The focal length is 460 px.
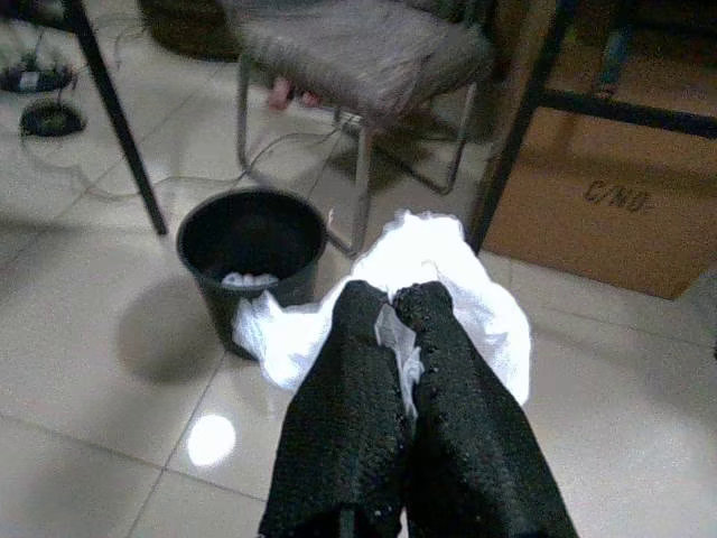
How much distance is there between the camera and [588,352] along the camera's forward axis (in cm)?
93.9

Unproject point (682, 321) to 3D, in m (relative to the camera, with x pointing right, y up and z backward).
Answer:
(0.722, -0.126, -1.014)

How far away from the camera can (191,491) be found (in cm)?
72.9

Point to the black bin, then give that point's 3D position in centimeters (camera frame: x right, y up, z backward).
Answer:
(252, 261), at (-21.7, 0.6, -92.8)

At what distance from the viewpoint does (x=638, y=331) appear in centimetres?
98.5

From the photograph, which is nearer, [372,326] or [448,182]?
[372,326]

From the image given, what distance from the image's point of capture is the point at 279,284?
68.8cm

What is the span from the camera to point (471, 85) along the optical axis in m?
0.989

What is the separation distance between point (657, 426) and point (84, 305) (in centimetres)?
113.8

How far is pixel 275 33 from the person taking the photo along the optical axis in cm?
90.3

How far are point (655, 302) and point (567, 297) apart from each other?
209 millimetres

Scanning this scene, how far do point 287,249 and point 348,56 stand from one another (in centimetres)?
38.3

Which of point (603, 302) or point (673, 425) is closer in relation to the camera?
point (673, 425)

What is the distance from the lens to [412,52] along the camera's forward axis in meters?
0.873

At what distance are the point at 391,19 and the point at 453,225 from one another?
1.005 m

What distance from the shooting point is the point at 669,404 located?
2.884 feet

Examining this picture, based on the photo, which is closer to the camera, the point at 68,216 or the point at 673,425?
the point at 673,425

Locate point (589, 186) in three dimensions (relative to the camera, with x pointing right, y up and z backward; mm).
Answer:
(452, 153, -891)
